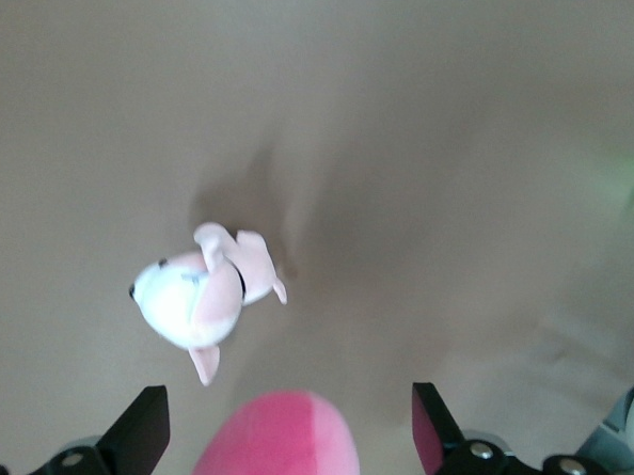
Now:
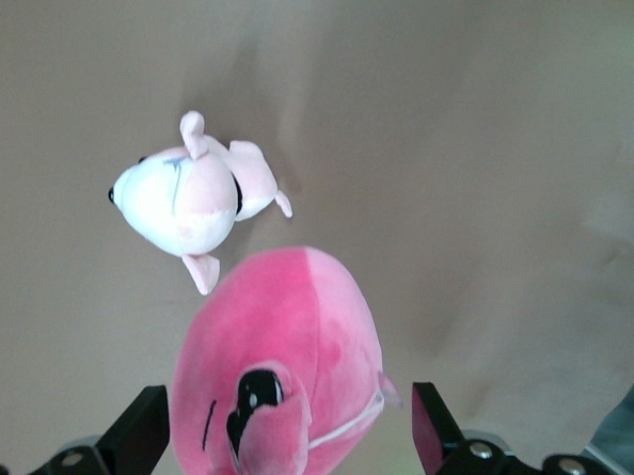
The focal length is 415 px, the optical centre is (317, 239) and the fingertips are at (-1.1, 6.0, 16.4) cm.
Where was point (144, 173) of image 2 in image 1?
[165, 281]
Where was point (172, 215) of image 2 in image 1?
[187, 323]
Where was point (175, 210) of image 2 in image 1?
[191, 320]
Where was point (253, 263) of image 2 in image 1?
[261, 403]
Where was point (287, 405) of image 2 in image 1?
out of view
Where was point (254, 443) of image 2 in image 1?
out of view
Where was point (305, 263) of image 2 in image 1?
[310, 425]
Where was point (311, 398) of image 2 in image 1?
out of view
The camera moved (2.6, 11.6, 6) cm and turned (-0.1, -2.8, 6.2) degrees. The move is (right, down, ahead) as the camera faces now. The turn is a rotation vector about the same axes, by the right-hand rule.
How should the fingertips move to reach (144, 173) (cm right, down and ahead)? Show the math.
In image 1: (165, 281)
Lens distortion: small
Corrected for the turn = (165, 281) rotated by (0.1, 2.8, -6.2) degrees = (193, 294)
Parallax in y = 294 - 173 = 121 px
Pixels from centre = 294 - 239 = 55 px
Depth = (focal length * move down - pixels from centre * move ahead) / parallax = (415 * 11.6 - 55 * 6) / 121 = (4814 - 330) / 121 = 4484 / 121 = 37.1 cm
Right of the camera = (x - centre x) * depth / focal length = (144 - 317) * 37.1 / 415 = -15.5 cm
Down from the camera = (y - centre y) * depth / focal length = (173 - 239) * 37.1 / 415 = -5.9 cm
From the fingertips = (right, down, depth) - fingertips = (-15.5, -5.9, 37.1) - (-1.1, 6.0, 16.4) = (-14.4, -11.9, 20.7) cm
Between the fingers? no
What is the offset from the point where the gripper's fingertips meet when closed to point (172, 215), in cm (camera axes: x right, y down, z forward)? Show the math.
In image 1: (187, 323)
Lens distortion: small
Corrected for the turn = (187, 323) rotated by (0.1, 2.8, -6.2) degrees = (219, 333)
Parallax in y = 333 - 215 = 118 px
Pixels from centre = 333 - 239 = 94 px
Depth = (focal length * move down - pixels from centre * move ahead) / parallax = (415 * 11.6 - 94 * 6) / 118 = (4814 - 564) / 118 = 4250 / 118 = 36.0 cm
Right of the camera ~ -12.7 cm
Down from the camera ~ -2.2 cm
From the fingertips = (right, down, depth) - fingertips = (-12.7, -2.2, 36.0) - (-1.1, 6.0, 16.4) = (-11.6, -8.2, 19.6) cm
Between the fingers? no
